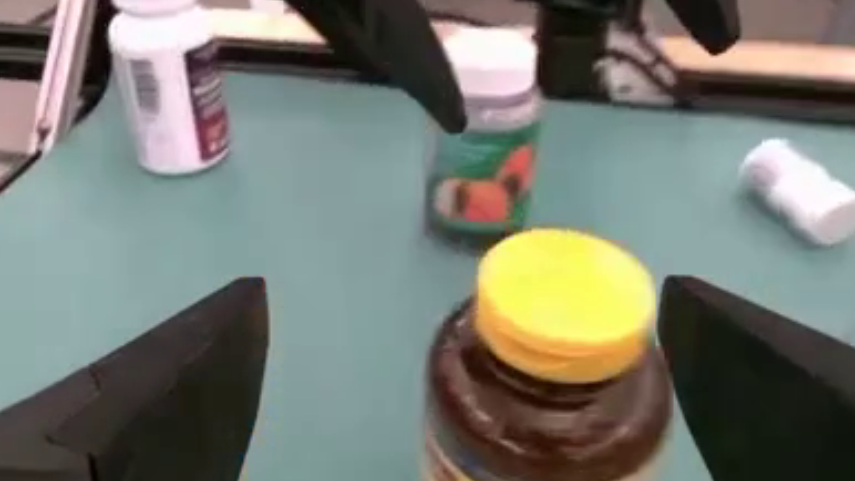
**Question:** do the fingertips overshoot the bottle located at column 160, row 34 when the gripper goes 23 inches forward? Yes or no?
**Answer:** yes

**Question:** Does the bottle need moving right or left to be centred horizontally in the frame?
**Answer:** right

